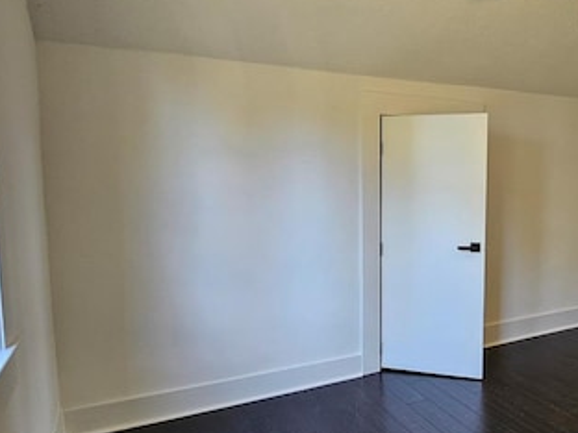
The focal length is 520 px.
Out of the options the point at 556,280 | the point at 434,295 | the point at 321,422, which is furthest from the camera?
the point at 556,280

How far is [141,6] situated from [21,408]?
1.87 metres

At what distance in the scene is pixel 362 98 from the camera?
3.44m

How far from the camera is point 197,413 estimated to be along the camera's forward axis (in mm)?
3189

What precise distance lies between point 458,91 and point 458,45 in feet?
1.62

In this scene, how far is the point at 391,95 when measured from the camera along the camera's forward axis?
3.52 meters

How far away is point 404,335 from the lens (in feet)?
11.7

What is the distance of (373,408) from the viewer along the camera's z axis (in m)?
3.05

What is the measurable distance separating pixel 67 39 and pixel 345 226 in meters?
1.81

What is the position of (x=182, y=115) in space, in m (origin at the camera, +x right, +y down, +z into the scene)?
(-0.56, -0.56, 3.12)

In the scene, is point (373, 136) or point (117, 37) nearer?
point (117, 37)

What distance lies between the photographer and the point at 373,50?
3.24m

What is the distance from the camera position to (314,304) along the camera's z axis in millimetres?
3434

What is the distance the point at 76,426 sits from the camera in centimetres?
303

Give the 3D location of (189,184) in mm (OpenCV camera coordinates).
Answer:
(-529, -181, 3151)

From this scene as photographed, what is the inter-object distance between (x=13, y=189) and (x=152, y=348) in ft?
4.45

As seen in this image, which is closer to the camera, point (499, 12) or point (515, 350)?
point (499, 12)

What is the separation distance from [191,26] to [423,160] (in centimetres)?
158

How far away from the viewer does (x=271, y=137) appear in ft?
10.7

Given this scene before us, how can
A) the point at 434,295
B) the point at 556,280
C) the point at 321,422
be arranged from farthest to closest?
the point at 556,280, the point at 434,295, the point at 321,422

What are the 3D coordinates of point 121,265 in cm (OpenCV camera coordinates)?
(-87, 27, 309)

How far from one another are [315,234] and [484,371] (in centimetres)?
155
